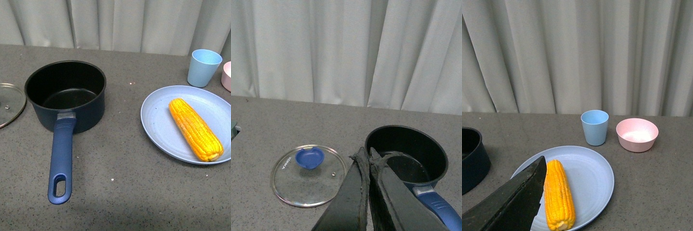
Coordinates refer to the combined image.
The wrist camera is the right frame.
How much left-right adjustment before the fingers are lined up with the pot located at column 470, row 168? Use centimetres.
That's 29.9 centimetres left.
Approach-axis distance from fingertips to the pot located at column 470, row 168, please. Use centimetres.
22.1 centimetres more.
